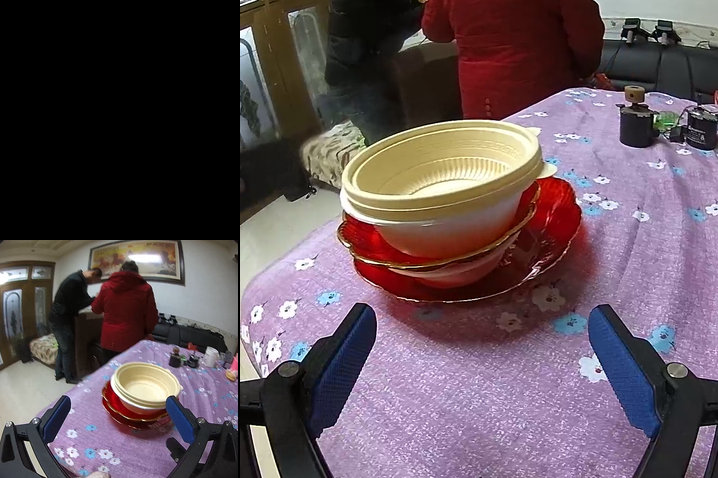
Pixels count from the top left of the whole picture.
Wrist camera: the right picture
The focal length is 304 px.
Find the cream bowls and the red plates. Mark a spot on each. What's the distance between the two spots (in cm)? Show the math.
Cream bowls: pixel (447, 174), depth ≈ 27.7 cm
Red plates: pixel (555, 228), depth ≈ 25.3 cm
Difference in the image plane ≈ 10.6 cm
Depth difference = 27.7 - 25.3 = 2.4 cm
Straight-line distance = √(difference in the image plane² + depth difference²) = √(10.6² + 2.4²) = 10.9 cm
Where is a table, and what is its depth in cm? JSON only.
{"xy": [683, 277], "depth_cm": 21.2}
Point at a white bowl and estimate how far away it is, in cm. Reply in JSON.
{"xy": [451, 228], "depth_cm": 16.5}
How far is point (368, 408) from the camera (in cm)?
16.0
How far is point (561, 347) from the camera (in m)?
0.189
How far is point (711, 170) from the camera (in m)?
0.326
